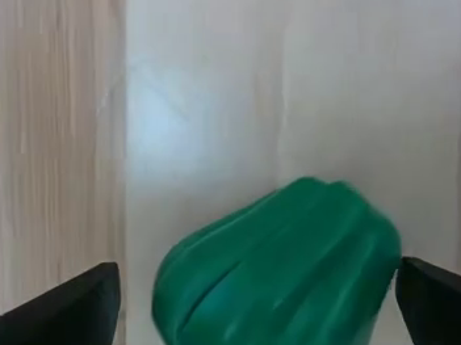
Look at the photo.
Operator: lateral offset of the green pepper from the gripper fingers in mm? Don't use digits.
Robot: Two millimetres to the right
